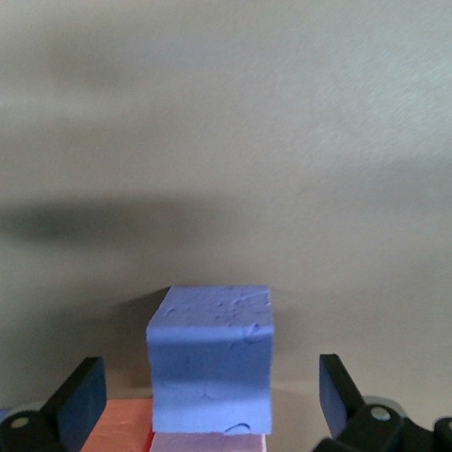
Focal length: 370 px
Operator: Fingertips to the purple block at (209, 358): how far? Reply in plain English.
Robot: 0.8 centimetres, roughly.
